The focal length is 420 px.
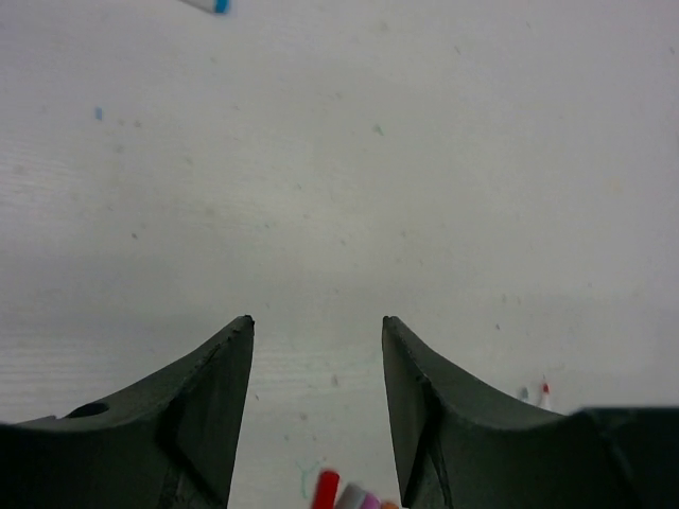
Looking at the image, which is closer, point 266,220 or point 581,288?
point 266,220

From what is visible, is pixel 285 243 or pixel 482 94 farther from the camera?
pixel 482 94

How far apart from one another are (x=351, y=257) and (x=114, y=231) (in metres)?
0.135

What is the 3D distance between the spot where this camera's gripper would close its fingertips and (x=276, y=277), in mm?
105

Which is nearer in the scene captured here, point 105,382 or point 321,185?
point 105,382

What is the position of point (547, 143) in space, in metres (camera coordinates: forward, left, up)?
(0.329, -0.161, 0.091)

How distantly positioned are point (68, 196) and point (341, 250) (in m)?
0.150

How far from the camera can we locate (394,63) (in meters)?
0.274

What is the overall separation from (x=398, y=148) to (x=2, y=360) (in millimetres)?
248

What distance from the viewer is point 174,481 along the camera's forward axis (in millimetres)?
71

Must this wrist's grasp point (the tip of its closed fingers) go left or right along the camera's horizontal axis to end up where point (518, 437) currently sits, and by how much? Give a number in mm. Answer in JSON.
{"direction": "right", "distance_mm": 26}

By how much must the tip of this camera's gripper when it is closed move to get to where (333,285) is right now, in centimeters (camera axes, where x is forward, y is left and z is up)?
(11.3, 0.0, 0.7)

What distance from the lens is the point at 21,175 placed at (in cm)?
19.8

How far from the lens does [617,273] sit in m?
0.364

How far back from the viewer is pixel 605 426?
3.3 cm

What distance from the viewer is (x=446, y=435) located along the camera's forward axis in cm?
6.4

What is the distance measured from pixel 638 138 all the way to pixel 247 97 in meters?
0.349

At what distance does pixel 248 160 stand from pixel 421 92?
0.426 feet

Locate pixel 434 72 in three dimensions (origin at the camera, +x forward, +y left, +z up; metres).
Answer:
(0.286, -0.061, 0.129)

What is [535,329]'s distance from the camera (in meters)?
0.327

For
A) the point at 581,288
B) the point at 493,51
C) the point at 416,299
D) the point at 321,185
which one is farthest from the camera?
the point at 581,288

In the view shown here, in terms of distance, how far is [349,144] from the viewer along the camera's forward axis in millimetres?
263

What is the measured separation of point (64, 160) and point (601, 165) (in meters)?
0.391

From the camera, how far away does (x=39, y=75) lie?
0.656 ft

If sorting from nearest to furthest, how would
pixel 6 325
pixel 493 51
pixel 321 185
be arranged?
1. pixel 6 325
2. pixel 321 185
3. pixel 493 51

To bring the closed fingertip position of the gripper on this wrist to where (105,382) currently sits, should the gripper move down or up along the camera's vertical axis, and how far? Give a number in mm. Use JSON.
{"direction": "down", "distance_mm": 41}

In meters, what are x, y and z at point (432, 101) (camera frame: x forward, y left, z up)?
(0.286, -0.060, 0.109)
